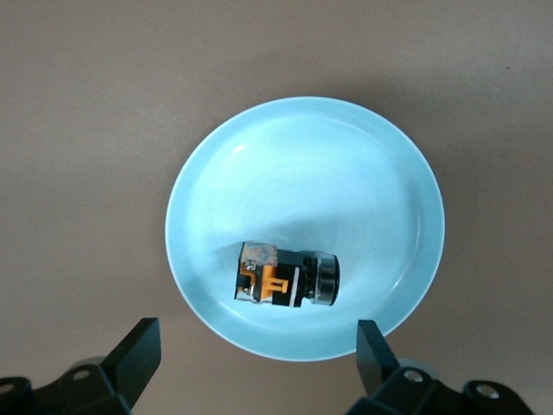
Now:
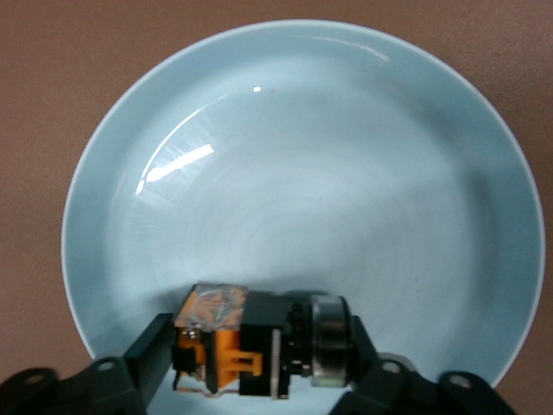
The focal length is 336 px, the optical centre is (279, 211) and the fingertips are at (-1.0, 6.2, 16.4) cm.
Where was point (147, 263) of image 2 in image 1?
[210, 226]
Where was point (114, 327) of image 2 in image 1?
[188, 265]
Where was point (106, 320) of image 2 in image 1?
[184, 260]
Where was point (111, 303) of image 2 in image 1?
[185, 250]
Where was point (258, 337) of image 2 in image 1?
[287, 271]
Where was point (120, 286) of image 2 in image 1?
[192, 240]
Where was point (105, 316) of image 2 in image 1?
[183, 258]
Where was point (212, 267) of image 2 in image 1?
[252, 231]
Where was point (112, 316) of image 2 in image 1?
[187, 258]
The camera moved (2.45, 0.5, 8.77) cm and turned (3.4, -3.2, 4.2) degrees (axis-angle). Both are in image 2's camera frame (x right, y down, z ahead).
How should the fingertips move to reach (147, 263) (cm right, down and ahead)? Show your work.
In image 1: (210, 226)
Lens distortion: small
Without the rotation = (210, 226) rotated by (-3.4, 3.2, -4.2) degrees = (231, 250)
Parallax in x = 231 - 147 = 84 px
Pixels from centre = 231 - 279 = -48 px
Depth = (focal length · move right - pixels from centre · move ahead) / parallax = (336 · 2.45 - (-48) · 8.77) / 84 = (823.2 - (-420.96)) / 84 = 1244.16 / 84 = 14.8 cm
Right of the camera = (x - centre x) · depth / focal length = (147 - 279) · 14.8 / 336 = -5.8 cm
Down from the camera = (y - centre y) · depth / focal length = (263 - 211) · 14.8 / 336 = 2.3 cm
From the fingertips = (right, down, depth) - fingertips = (-5.8, 2.3, 14.8) - (-1.0, 6.2, 16.4) = (-4.8, -3.9, -1.6) cm
If I closed now, would that point be between the fingertips? no
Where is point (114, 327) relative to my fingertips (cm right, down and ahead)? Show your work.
In image 1: (188, 265)
Lens distortion: small
Without the rotation = (188, 265) rotated by (-3.4, 3.2, -4.2) degrees = (212, 291)
Parallax in x = 212 - 114 = 98 px
Pixels from centre = 212 - 279 = -67 px
Depth = (focal length · move right - pixels from centre · move ahead) / parallax = (336 · 2.45 - (-67) · 8.77) / 98 = (823.2 - (-587.59)) / 98 = 1410.79 / 98 = 14.4 cm
Right of the camera = (x - centre x) · depth / focal length = (114 - 279) · 14.4 / 336 = -7.1 cm
Down from the camera = (y - centre y) · depth / focal length = (327 - 211) · 14.4 / 336 = 5.0 cm
From the fingertips = (right, down, depth) - fingertips = (-7.1, 5.0, 14.4) - (-1.0, 6.2, 16.4) = (-6.1, -1.2, -2.0) cm
If I closed now, would that point be between the fingertips? no
